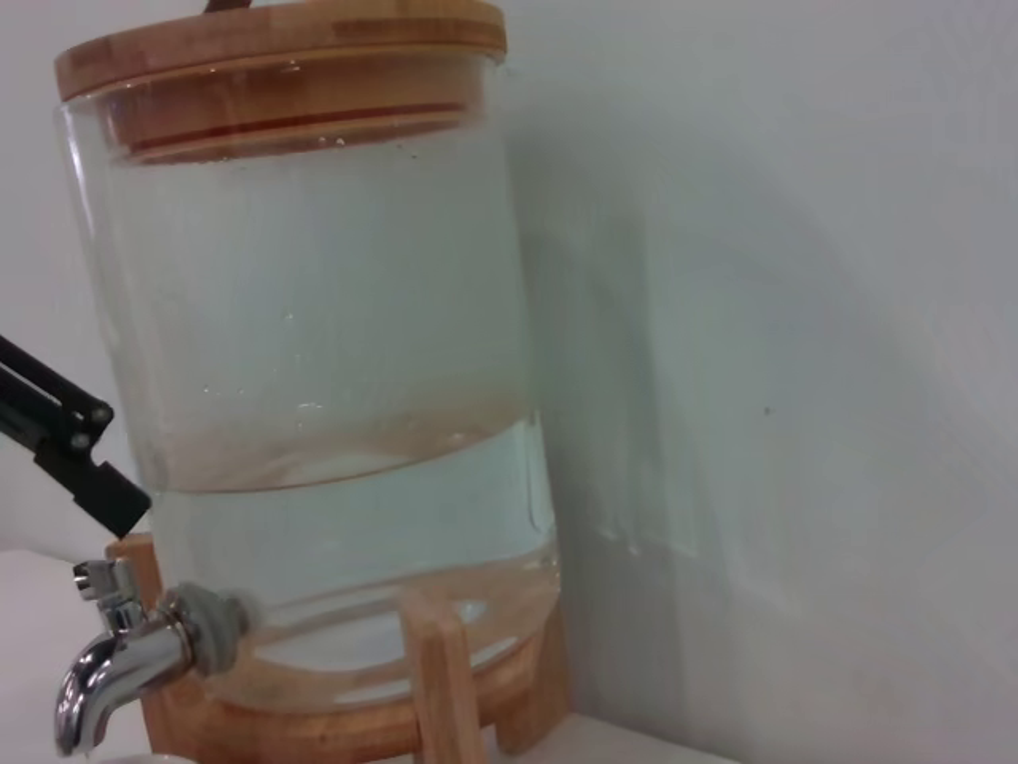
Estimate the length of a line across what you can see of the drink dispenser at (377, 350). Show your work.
Real span ≈ 14.0 cm
Edge pixels: (119, 377), (525, 336)
Span in pixels = √((525 - 119)² + (377 - 336)²) = 408 px
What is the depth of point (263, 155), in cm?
28.9
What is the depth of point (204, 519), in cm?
31.8
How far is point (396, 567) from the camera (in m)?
0.320
